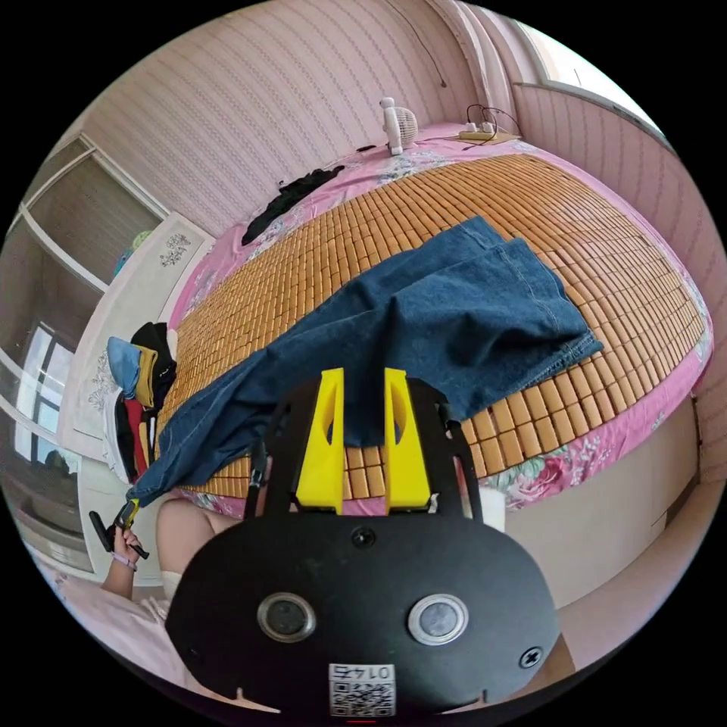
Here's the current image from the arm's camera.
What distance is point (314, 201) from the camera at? 81.4 cm.
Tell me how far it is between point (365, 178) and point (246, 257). 67.6 cm.
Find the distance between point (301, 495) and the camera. 5.9 cm.
